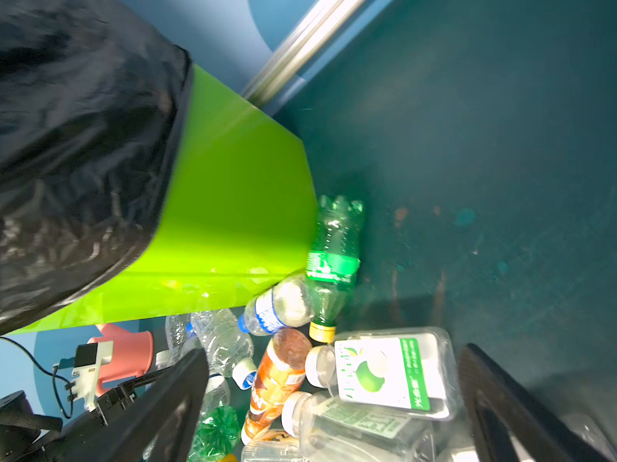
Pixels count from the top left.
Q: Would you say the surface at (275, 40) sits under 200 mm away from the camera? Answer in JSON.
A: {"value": false}
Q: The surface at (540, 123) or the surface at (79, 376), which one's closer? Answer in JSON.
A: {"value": "surface at (540, 123)"}
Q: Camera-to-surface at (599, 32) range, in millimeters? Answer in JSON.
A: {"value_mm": 198}
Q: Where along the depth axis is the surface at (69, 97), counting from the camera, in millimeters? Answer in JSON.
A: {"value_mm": 149}
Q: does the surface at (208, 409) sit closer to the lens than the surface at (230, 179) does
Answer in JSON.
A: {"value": false}
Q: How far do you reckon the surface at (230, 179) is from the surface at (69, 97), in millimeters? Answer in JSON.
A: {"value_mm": 128}
